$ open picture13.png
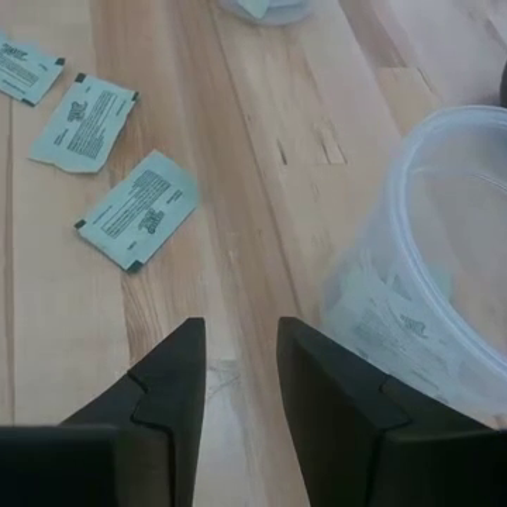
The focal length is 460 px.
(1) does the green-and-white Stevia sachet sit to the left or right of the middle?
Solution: left
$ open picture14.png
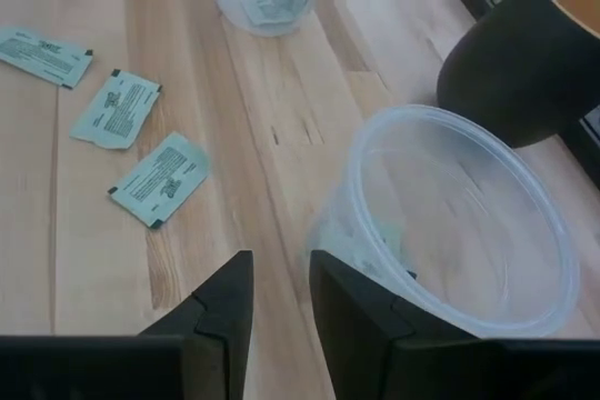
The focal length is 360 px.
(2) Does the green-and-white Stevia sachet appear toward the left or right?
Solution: left
